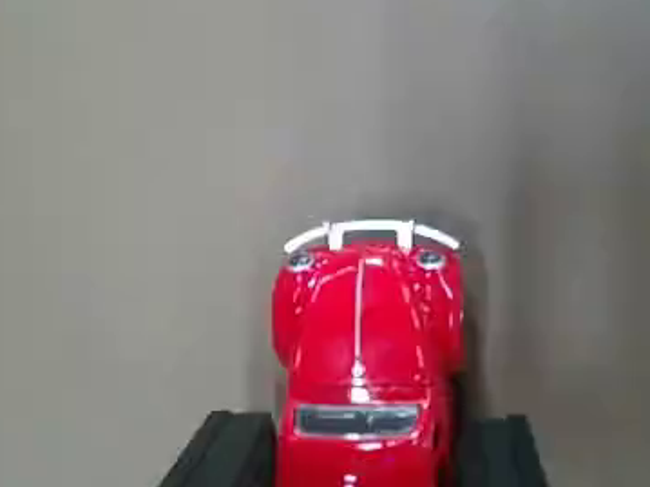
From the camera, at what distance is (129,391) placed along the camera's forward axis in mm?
199

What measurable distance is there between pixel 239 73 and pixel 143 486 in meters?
0.114

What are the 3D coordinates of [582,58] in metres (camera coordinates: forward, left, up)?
(0.162, -0.062, 0.045)

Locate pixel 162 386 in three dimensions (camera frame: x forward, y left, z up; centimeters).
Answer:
(19.6, 4.3, -3.8)

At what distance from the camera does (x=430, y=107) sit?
0.567 feet

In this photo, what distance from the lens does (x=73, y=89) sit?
0.203 m

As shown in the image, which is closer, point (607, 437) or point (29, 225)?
point (607, 437)

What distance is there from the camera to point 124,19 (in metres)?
0.198

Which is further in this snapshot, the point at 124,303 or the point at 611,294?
the point at 124,303

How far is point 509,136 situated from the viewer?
167 millimetres

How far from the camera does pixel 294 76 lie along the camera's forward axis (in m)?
0.183

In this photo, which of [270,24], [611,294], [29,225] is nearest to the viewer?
[611,294]

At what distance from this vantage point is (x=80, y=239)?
203mm

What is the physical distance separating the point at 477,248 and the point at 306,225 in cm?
4.4

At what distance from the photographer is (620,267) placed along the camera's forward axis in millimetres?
161

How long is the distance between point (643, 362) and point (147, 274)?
0.130 metres

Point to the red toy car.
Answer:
[364,415]

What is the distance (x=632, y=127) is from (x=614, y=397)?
2.57 inches
